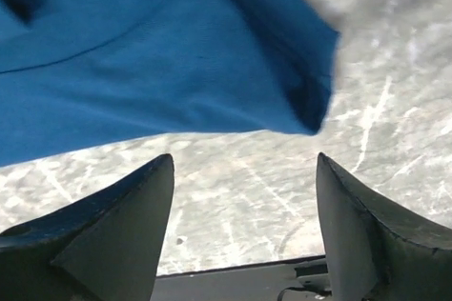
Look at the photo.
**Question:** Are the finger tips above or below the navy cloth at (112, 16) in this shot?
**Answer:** below

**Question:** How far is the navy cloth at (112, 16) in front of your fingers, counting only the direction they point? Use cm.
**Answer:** 6.1

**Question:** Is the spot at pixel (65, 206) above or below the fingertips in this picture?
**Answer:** below

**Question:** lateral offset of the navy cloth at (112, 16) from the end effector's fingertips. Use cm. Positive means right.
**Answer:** -6.0

